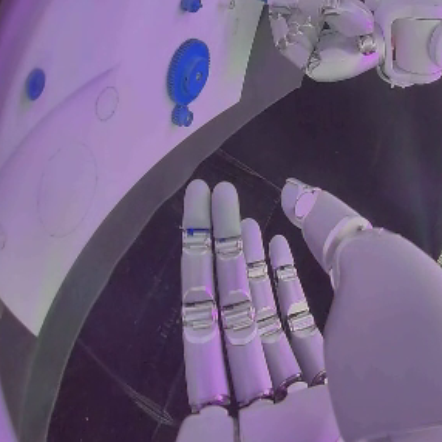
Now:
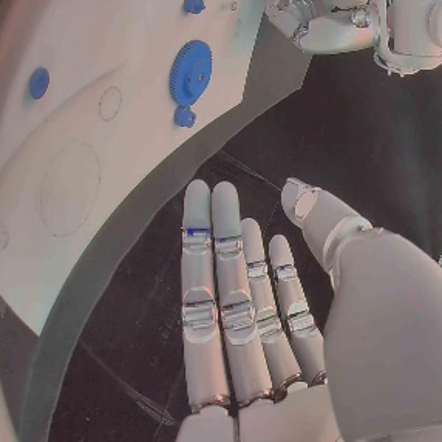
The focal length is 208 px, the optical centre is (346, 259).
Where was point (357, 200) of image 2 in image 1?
[357, 199]
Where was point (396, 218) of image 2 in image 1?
[395, 218]
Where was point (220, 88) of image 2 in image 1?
[218, 87]
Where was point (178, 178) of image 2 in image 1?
[176, 177]
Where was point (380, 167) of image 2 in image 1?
[380, 166]
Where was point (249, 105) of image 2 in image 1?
[248, 104]
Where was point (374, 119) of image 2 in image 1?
[374, 118]
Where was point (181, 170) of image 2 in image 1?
[179, 169]
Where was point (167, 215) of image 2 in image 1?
[166, 214]
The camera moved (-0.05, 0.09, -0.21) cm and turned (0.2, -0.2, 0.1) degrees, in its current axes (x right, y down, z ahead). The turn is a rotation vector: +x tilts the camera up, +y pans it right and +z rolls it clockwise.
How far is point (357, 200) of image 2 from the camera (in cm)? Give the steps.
Same point in image 1: (357, 199)
Lens distortion: too large to triangulate
Estimated depth ≈ 108.9 cm
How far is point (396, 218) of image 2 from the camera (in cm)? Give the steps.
Same point in image 1: (395, 218)
Lens distortion: too large to triangulate
Estimated depth ≈ 118.0 cm
